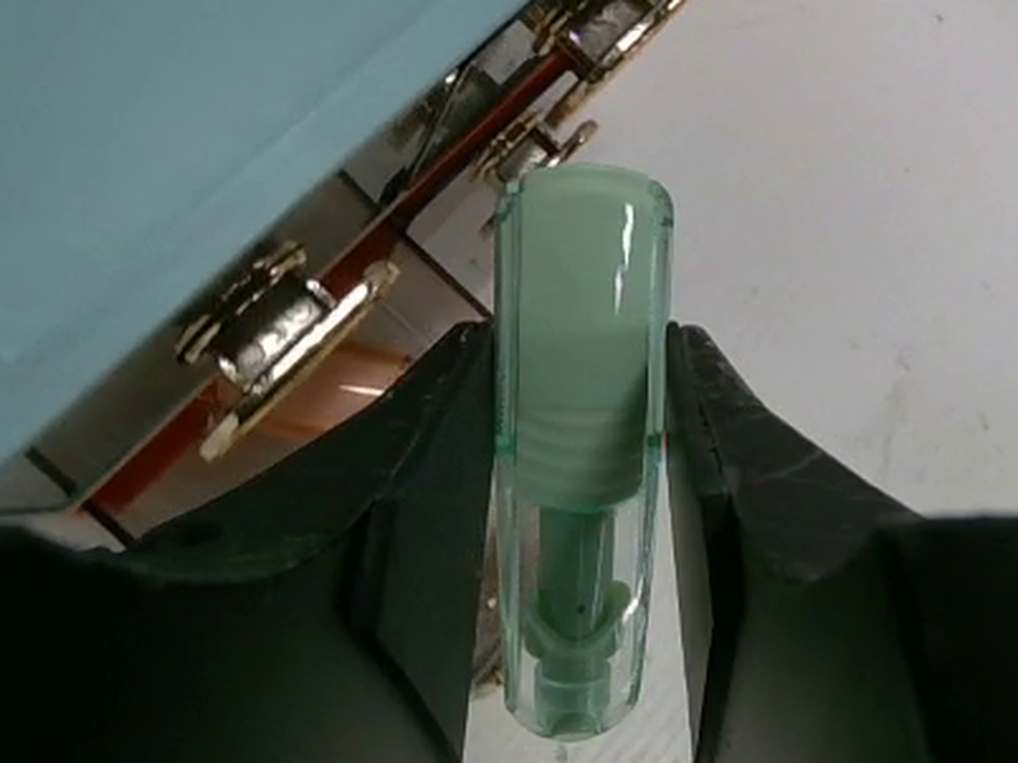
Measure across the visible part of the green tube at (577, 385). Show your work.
Actual span ~ 8.6 cm
Opposite edges: (562, 739), (587, 166)
Span in the image = sqrt((587 - 562)**2 + (739 - 166)**2) = 574 px
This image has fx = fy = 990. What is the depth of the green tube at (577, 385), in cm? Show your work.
Depth = focal length * actual span / span in the image = 990 * 8.6 / 574 = 14.8 cm
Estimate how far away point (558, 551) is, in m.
0.138
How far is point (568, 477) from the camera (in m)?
0.134
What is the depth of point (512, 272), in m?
0.138
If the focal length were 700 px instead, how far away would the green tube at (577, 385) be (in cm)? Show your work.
Depth = focal length * actual span / span in the image = 700 * 8.6 / 574 = 10.5 cm
